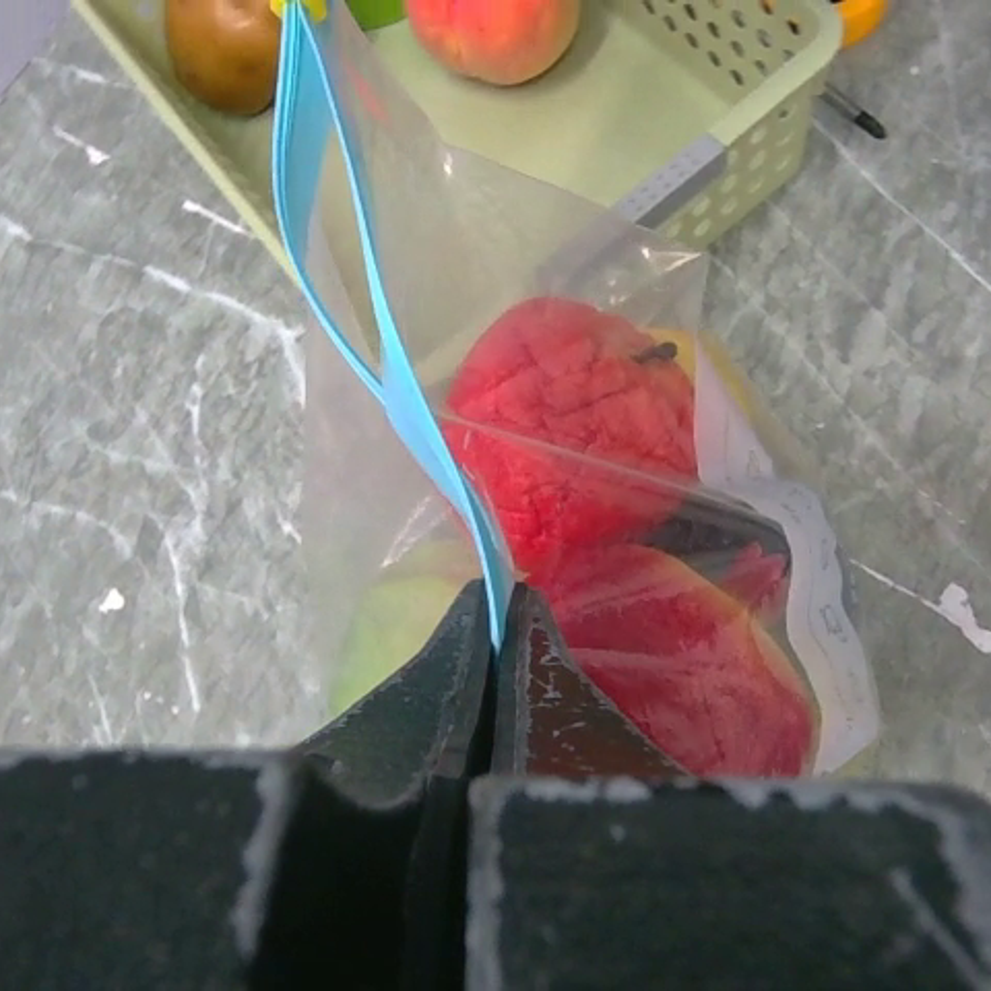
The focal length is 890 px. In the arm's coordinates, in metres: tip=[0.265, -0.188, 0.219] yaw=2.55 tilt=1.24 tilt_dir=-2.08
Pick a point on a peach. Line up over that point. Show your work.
Peach: pixel (496, 40)
Spot straight below the gripper: (650, 725)
Error right in the image ≈ -0.052 m
Error up in the image ≈ 0.285 m
Image right, in the arm's axes = (cos(yaw), sin(yaw)) = (cos(2.55), sin(2.55)) = (-0.830, 0.558)
Image up, in the arm's axes = (-sin(yaw), cos(yaw)) = (-0.558, -0.830)
Move = error right · image right + error up · image up = -0.052 · (-0.830, 0.558) + 0.285 · (-0.558, -0.830) = (-0.116, -0.266) m
New position = tip + move = (0.265, -0.188) + (-0.116, -0.266) = (0.149, -0.454) m
Length of the move = √((-0.116)² + (-0.266)²) = 0.290 m
Lined up before the move (within 0.02 m)? 0.290 ≥ 0.02, so no
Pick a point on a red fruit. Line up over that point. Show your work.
Red fruit: pixel (570, 387)
Spot straight below the gripper: (650, 725)
Error right in the image ≈ 0.003 m
Error up in the image ≈ 0.061 m
Image right, in the arm's axes = (cos(yaw), sin(yaw)) = (cos(2.55), sin(2.55)) = (-0.830, 0.558)
Image up, in the arm's axes = (-sin(yaw), cos(yaw)) = (-0.558, -0.830)
Move = error right · image right + error up · image up = 0.003 · (-0.830, 0.558) + 0.061 · (-0.558, -0.830) = (-0.037, -0.049) m
New position = tip + move = (0.265, -0.188) + (-0.037, -0.049) = (0.228, -0.237) m
Length of the move = √((-0.037)² + (-0.049)²) = 0.061 m
Lined up before the move (within 0.02 m)? 0.061 ≥ 0.02, so no
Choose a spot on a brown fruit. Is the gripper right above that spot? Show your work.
Brown fruit: pixel (230, 40)
Spot straight below the gripper: (650, 725)
Error right in the image ≈ -0.177 m
Error up in the image ≈ 0.304 m
Image right, in the arm's axes = (cos(yaw), sin(yaw)) = (cos(2.55), sin(2.55)) = (-0.830, 0.558)
Image up, in the arm's axes = (-sin(yaw), cos(yaw)) = (-0.558, -0.830)
Move = error right · image right + error up · image up = -0.177 · (-0.830, 0.558) + 0.304 · (-0.558, -0.830) = (-0.023, -0.351) m
New position = tip + move = (0.265, -0.188) + (-0.023, -0.351) = (0.242, -0.539) m
Length of the move = √((-0.023)² + (-0.351)²) = 0.352 m
Lined up (within 0.02 m)? 0.352 ≥ 0.02, so no
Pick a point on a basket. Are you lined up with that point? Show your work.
Basket: pixel (667, 112)
Spot straight below the gripper: (650, 725)
Error right in the image ≈ 0.018 m
Error up in the image ≈ 0.275 m
Image right, in the arm's axes = (cos(yaw), sin(yaw)) = (cos(2.55), sin(2.55)) = (-0.830, 0.558)
Image up, in the arm's axes = (-sin(yaw), cos(yaw)) = (-0.558, -0.830)
Move = error right · image right + error up · image up = 0.018 · (-0.830, 0.558) + 0.275 · (-0.558, -0.830) = (-0.168, -0.218) m
New position = tip + move = (0.265, -0.188) + (-0.168, -0.218) = (0.097, -0.406) m
Length of the move = √((-0.168)² + (-0.218)²) = 0.275 m
Lined up (within 0.02 m)? 0.275 ≥ 0.02, so no
